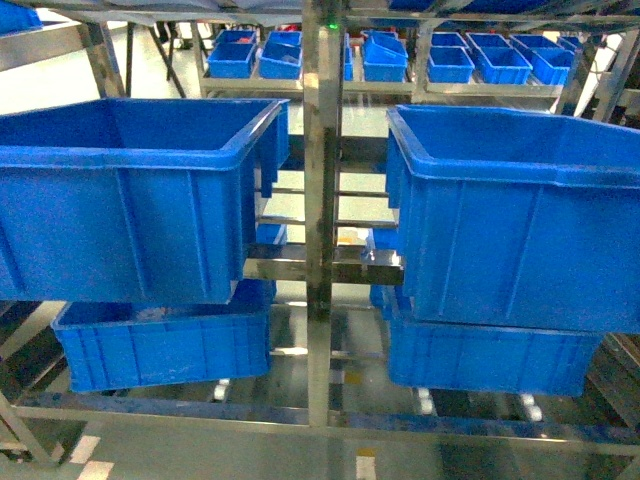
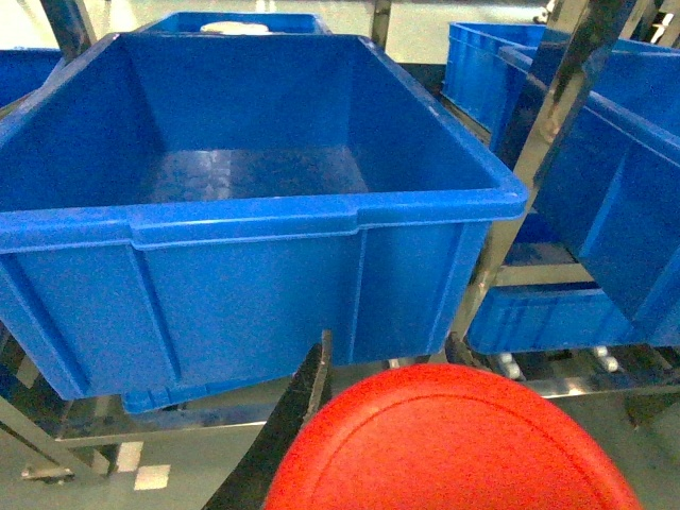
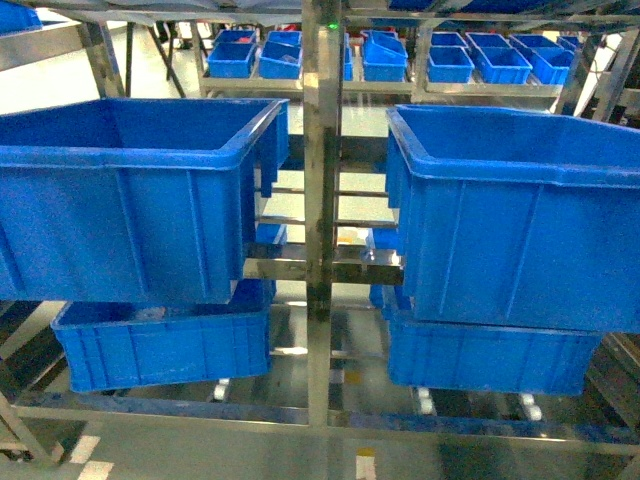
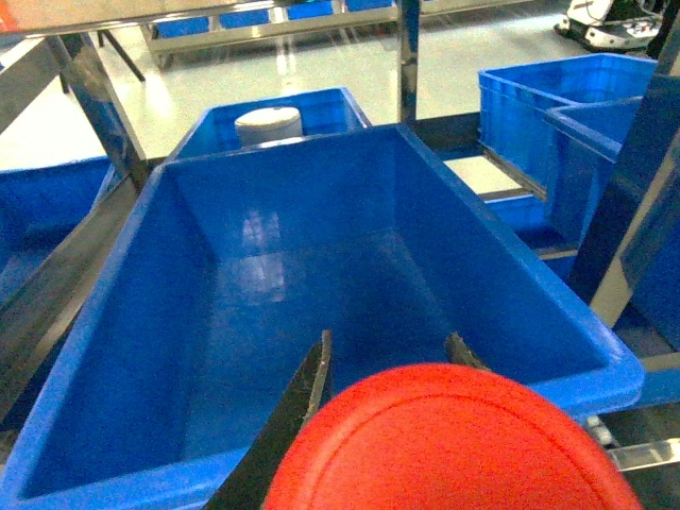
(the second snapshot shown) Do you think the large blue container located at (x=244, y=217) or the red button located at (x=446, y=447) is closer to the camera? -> The red button.
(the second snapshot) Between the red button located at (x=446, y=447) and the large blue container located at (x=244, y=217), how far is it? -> Roughly 18.7cm.
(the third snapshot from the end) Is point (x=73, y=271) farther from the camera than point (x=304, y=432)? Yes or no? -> Yes.
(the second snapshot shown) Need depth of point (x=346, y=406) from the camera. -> Roughly 7.5cm.
